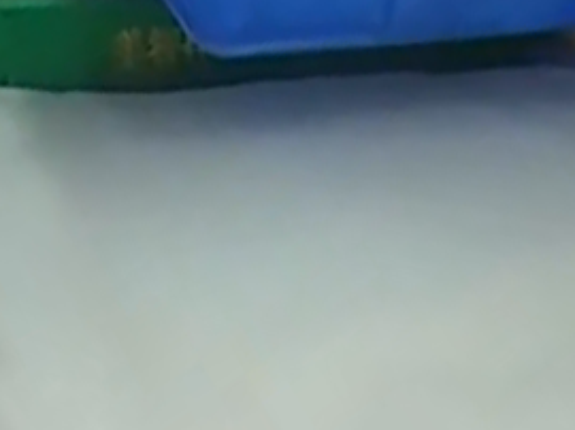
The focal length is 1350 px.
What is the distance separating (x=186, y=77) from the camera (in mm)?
943

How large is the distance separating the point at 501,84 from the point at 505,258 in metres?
0.195

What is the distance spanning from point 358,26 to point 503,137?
0.457 feet

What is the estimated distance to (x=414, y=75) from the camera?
0.937 meters

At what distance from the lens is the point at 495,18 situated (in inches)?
32.98

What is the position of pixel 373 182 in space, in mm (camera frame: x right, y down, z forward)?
(52, -20, 830)

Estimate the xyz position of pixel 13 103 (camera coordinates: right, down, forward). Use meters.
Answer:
(-0.171, -0.070, 0.832)

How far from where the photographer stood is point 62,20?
867 mm

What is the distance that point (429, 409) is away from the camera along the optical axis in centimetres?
59.9

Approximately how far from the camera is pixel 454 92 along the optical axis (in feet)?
3.039

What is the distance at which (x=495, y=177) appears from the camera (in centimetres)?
84.8

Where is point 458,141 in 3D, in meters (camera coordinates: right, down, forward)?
(0.108, -0.047, 0.876)

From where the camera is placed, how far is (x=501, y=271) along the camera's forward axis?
0.786m

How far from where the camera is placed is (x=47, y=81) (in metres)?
0.893
